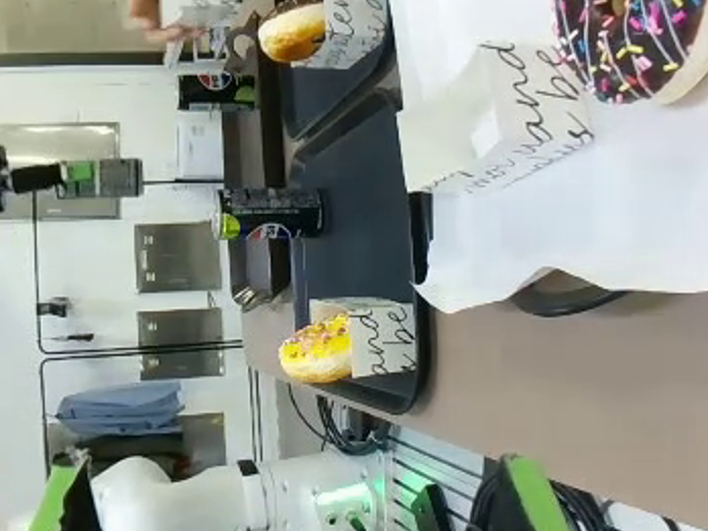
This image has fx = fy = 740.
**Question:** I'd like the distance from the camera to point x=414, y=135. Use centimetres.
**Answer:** 43.3 cm

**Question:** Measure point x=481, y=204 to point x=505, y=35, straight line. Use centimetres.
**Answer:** 10.5 cm

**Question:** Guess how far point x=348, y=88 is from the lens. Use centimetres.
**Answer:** 67.5 cm

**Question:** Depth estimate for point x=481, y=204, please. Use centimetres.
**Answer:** 44.7 cm

